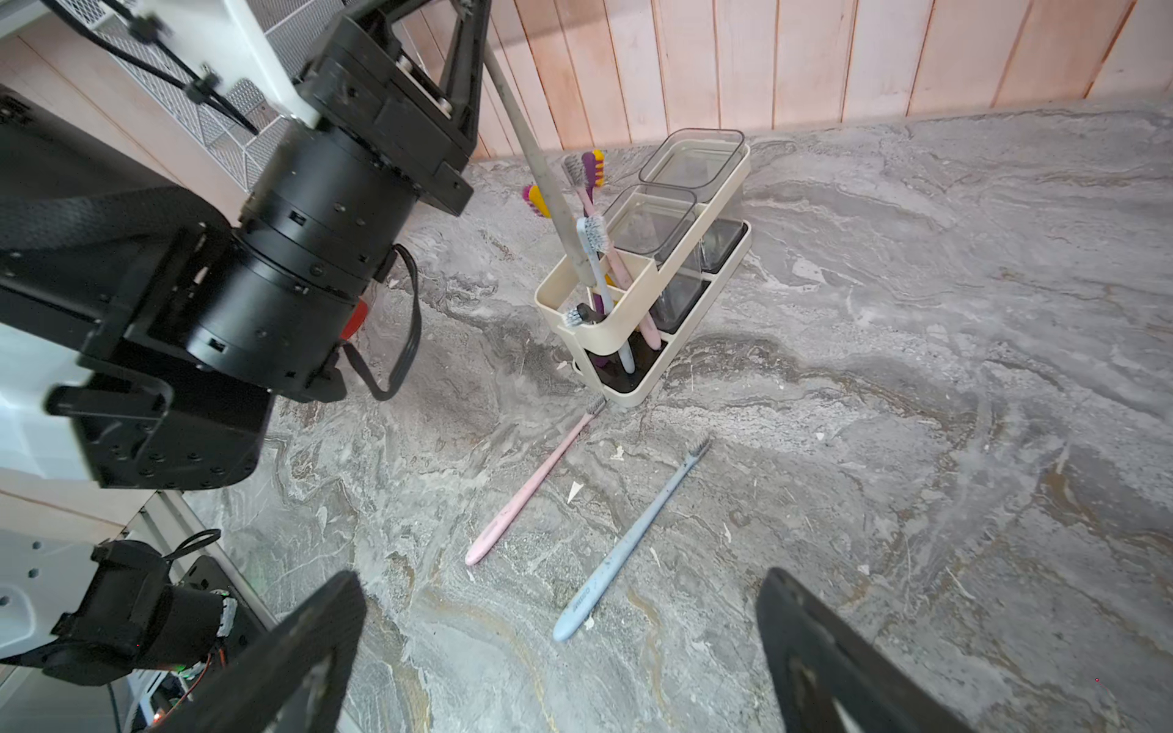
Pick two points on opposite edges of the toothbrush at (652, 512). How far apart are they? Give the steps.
Physical size ≈ 18.6 cm
Edges: (555, 640), (709, 438)
Apparent size = √((709 - 555)² + (640 - 438)²) = 254 px
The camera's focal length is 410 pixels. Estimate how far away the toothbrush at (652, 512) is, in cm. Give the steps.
Distance = focal length × physical size / apparent size = 410 × 18.6 / 254 = 30.0 cm
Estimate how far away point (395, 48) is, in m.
0.161
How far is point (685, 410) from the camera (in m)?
0.367
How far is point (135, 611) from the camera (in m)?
0.335
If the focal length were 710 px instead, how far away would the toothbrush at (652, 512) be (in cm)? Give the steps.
Distance = focal length × physical size / apparent size = 710 × 18.6 / 254 = 52.0 cm
